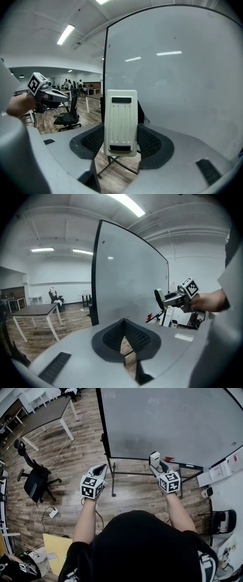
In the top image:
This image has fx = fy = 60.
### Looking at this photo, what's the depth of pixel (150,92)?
257 mm

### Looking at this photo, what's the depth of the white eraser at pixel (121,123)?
95 mm

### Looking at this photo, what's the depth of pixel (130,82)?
309 mm

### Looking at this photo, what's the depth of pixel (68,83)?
3809 mm

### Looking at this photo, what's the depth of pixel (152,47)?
210 mm

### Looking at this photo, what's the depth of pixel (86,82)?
4706 mm

